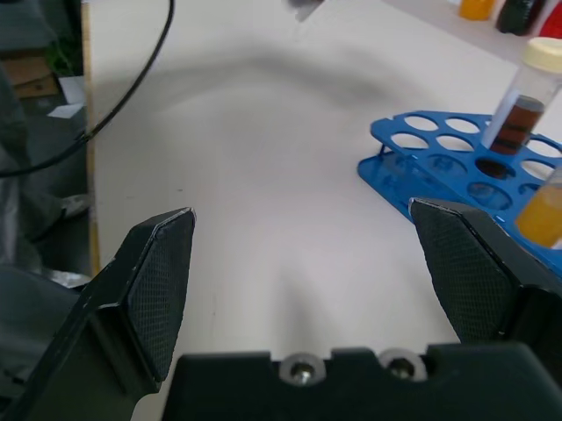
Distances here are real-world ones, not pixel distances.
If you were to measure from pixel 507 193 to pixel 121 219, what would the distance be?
0.254m

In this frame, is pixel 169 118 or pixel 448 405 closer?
pixel 448 405

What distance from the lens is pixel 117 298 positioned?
6.0cm

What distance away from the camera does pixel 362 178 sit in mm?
284

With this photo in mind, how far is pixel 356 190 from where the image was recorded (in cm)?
27.3

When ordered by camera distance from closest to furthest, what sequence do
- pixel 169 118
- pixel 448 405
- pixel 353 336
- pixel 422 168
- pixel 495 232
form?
pixel 448 405, pixel 495 232, pixel 353 336, pixel 422 168, pixel 169 118

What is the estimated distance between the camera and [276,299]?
0.634ft

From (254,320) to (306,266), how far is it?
1.89 inches

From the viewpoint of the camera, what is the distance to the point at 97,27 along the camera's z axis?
1.631 ft

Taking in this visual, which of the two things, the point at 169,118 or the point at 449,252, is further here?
the point at 169,118

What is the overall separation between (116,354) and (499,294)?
72mm

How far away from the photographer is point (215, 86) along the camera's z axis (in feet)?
1.239

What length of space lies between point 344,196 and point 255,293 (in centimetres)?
11.1

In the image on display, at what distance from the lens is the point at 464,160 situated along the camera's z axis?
0.800 feet

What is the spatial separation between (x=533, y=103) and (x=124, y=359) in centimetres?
27.5

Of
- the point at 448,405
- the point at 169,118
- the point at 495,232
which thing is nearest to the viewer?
the point at 448,405

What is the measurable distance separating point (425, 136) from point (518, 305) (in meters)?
0.226

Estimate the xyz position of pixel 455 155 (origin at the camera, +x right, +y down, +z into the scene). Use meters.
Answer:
(0.128, -0.038, 0.247)

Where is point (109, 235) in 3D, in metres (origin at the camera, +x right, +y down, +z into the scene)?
(-0.107, 0.017, 0.222)

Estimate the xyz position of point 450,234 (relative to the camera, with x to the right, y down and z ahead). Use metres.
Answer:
(0.041, 0.006, 0.082)

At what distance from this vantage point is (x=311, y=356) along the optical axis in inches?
2.17

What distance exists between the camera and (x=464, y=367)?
49mm

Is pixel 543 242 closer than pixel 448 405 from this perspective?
No
